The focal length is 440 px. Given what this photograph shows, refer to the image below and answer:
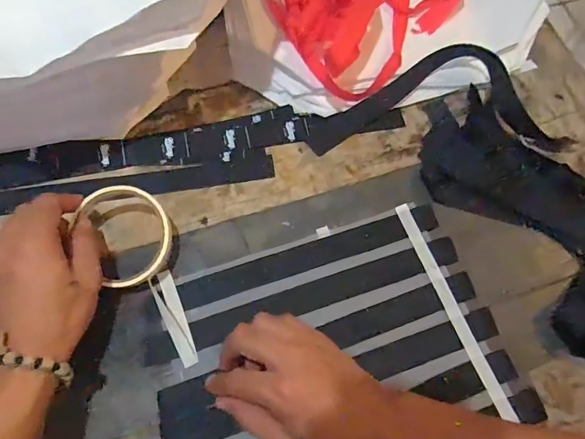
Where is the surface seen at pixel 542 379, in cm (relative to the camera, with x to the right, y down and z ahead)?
(20.7, 13.4, 37.7)

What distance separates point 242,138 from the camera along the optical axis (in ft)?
1.49

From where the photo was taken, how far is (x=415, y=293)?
0.41 metres

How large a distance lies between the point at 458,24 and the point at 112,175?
395 millimetres

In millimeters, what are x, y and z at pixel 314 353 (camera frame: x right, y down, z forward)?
(15, 95, 312)

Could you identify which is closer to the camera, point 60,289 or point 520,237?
point 60,289

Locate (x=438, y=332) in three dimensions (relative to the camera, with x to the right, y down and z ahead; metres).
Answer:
(0.128, 0.100, 0.396)

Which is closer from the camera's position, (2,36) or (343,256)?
(2,36)

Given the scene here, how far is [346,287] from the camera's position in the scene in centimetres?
41.9

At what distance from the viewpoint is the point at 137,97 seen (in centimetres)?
42.9

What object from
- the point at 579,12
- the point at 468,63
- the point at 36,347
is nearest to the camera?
the point at 36,347

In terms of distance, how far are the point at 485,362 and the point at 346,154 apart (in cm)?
23.0

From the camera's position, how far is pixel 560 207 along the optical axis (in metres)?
0.46

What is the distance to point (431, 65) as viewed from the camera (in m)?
0.47

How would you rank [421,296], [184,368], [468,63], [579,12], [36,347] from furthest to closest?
[579,12]
[468,63]
[421,296]
[184,368]
[36,347]

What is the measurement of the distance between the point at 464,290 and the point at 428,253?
0.146ft

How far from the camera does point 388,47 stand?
1.591 ft

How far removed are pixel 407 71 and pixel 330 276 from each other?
226 millimetres

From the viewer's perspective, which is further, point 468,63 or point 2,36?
point 468,63

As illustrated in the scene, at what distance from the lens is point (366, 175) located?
0.45m

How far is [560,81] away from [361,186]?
245mm

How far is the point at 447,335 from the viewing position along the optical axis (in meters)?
0.39

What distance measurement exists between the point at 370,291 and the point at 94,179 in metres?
0.28
